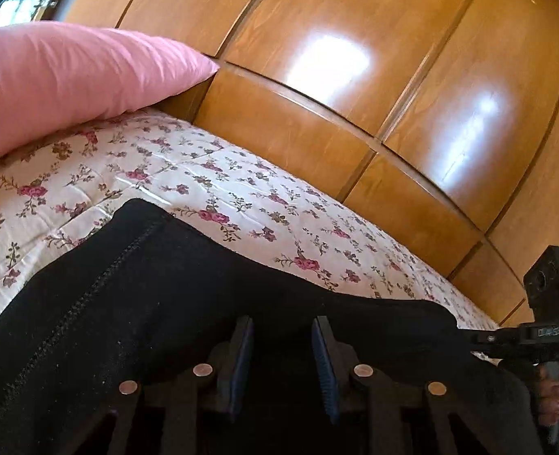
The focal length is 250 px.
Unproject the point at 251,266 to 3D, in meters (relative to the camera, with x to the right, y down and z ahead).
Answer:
(-0.017, 0.023, 0.146)

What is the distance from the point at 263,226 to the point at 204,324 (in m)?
0.163

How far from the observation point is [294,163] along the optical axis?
51.8 cm

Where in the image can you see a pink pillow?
[64, 80]

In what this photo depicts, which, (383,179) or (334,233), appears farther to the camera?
(383,179)

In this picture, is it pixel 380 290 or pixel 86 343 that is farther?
pixel 380 290

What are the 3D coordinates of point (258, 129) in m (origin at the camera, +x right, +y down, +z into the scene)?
(-0.044, -0.207, 0.501)

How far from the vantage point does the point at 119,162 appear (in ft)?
0.727

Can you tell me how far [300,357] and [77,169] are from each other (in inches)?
9.46

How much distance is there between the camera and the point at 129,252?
0.110 metres

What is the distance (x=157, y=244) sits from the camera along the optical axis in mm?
123

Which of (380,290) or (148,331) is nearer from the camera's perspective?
(148,331)

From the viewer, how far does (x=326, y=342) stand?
0.309 ft

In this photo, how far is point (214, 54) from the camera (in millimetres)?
442

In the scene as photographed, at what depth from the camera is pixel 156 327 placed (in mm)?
91

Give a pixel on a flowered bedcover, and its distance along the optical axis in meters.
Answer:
(247, 198), 0.299 meters

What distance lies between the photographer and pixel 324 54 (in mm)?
414

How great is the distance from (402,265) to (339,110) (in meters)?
0.320

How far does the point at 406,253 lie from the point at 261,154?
362 millimetres
